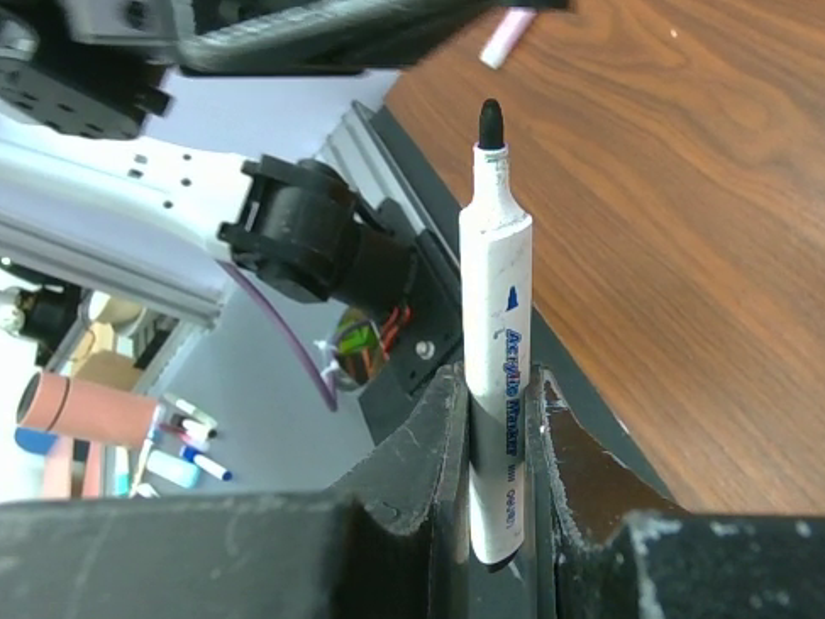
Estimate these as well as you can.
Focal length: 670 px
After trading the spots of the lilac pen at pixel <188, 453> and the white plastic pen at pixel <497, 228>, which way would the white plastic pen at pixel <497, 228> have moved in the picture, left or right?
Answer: left
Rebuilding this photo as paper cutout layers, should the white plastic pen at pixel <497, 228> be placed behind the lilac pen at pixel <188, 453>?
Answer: no
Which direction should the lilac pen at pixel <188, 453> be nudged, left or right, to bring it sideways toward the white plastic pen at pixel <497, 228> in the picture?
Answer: right
